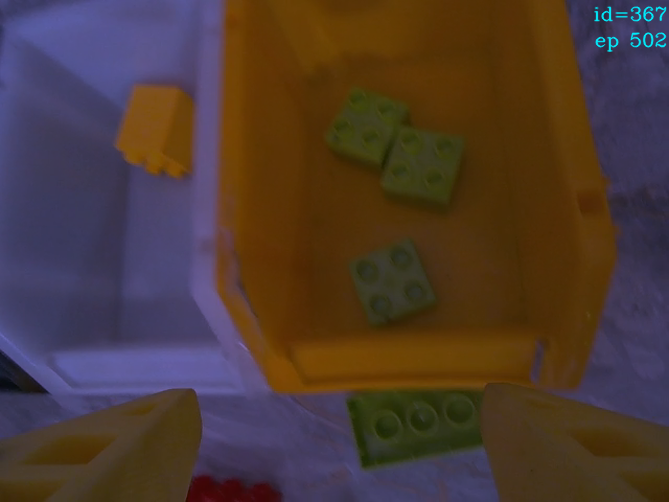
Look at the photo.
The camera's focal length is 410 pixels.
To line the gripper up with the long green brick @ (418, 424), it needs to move 3.5 cm to the right.
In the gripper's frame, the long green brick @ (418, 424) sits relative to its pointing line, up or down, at 7.2 cm down.
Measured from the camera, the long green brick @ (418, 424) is 17.7 cm away.
